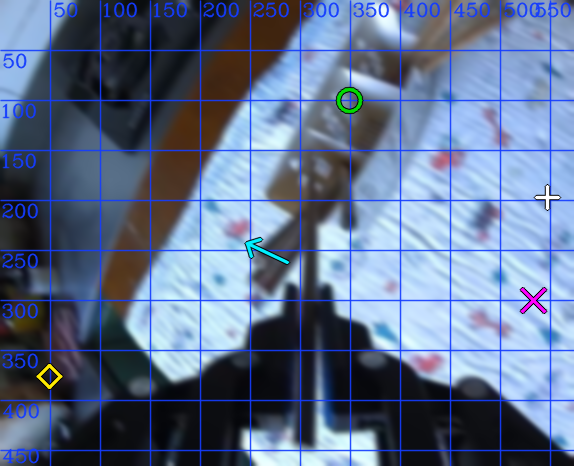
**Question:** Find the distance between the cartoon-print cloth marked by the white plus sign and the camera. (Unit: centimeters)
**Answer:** about 27.5 cm

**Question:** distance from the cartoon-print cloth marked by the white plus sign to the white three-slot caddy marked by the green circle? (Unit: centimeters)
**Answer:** about 24.2 cm

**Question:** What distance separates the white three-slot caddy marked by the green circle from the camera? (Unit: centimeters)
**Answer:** about 28.8 cm

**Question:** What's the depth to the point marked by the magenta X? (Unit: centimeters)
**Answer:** about 27.7 cm

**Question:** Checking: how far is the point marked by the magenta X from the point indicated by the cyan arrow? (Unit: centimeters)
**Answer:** about 35.0 cm

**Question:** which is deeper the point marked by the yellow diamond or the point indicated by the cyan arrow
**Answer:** the point marked by the yellow diamond

